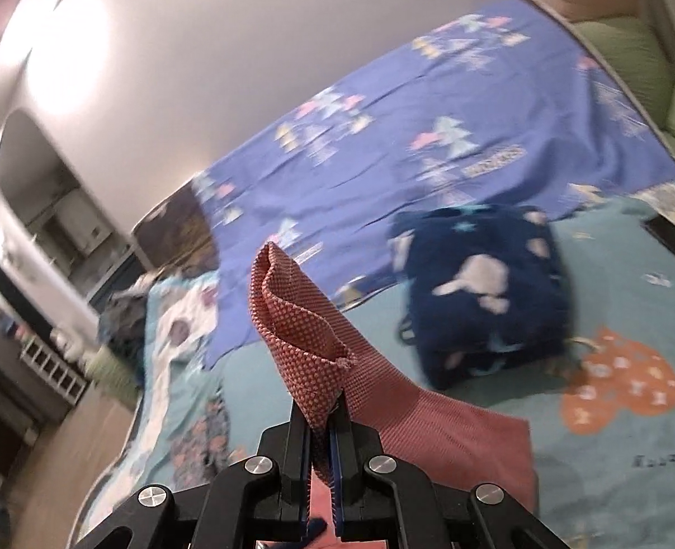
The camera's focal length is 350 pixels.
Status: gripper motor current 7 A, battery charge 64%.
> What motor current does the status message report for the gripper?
7 A
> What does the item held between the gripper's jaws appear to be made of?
It appears to be made of a soft woven or knitted fabric.
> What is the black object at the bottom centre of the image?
A robotic gripper
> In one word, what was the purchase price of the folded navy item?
Unknown
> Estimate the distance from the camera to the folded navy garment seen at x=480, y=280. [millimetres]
368
